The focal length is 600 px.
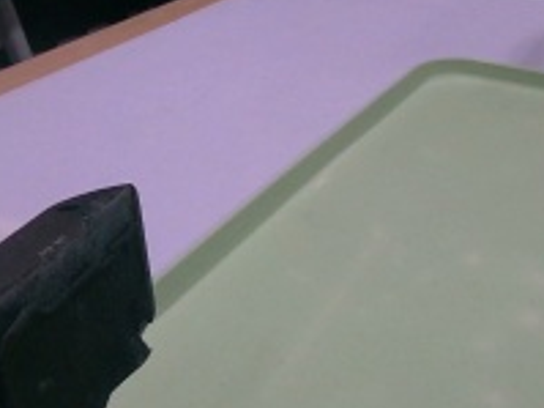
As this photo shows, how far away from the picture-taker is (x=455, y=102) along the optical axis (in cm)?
40.1

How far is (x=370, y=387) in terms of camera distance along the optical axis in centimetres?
21.6

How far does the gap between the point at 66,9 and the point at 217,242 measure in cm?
136.1

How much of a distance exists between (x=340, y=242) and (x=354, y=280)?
0.093 feet

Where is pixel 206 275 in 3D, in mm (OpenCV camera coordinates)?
(-29, 33, 278)

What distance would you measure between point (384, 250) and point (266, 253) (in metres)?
0.056

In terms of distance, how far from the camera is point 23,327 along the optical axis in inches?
2.76

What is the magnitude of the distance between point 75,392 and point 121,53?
1.664 feet

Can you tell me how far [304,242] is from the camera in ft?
0.955

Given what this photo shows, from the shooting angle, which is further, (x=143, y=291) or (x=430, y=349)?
(x=430, y=349)

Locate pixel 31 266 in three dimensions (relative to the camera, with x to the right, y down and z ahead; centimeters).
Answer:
(-2.8, 0.8, 7.5)

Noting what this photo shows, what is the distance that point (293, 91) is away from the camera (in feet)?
1.469

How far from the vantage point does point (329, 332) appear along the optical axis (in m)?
0.241

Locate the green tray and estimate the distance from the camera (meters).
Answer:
(507, 316), 0.234 meters

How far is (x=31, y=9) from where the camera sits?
1.455m

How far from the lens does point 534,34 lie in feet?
1.662

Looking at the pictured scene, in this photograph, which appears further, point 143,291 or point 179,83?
point 179,83

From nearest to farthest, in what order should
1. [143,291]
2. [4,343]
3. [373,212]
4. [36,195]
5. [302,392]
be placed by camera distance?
[4,343]
[143,291]
[302,392]
[373,212]
[36,195]
